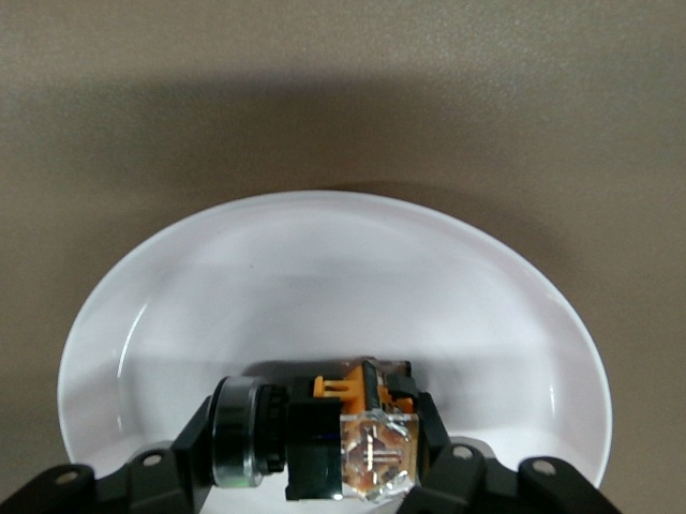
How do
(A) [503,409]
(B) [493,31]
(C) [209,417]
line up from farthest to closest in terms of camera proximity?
1. (A) [503,409]
2. (C) [209,417]
3. (B) [493,31]

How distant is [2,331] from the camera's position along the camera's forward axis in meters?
0.15

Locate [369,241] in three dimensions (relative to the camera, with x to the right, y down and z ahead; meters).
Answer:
(0.007, -0.005, 0.129)

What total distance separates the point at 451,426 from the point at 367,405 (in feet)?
0.15

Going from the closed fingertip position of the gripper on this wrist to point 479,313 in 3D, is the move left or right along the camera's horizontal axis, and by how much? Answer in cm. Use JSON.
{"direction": "right", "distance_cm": 5.5}

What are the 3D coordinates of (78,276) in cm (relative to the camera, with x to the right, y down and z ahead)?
(-9.3, 0.6, 14.4)

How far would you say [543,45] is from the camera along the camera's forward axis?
4.38 inches

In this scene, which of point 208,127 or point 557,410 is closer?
point 208,127

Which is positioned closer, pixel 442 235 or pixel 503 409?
pixel 442 235

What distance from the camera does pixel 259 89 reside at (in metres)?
0.12

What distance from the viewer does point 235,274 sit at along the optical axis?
0.447 ft

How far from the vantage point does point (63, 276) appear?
5.67 inches

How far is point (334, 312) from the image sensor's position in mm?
141

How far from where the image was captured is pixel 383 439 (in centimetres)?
12.9

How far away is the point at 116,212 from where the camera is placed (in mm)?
135

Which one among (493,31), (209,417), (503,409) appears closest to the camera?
(493,31)

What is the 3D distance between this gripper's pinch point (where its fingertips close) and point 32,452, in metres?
0.12

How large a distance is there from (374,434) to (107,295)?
0.09 meters

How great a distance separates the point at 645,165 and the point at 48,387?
22.5 cm

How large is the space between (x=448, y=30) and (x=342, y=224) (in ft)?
0.20

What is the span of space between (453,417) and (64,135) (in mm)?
163

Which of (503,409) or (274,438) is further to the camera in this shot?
(503,409)

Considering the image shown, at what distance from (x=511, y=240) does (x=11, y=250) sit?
0.553 feet

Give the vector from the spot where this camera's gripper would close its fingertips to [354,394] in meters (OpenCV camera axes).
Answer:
(0.014, -0.015, -0.029)

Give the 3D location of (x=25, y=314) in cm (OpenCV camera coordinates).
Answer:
(-11.7, 2.0, 15.1)

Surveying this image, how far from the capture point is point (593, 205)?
0.415 feet

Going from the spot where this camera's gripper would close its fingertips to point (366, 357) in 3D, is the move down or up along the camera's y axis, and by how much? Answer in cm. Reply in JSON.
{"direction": "up", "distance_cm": 2.5}
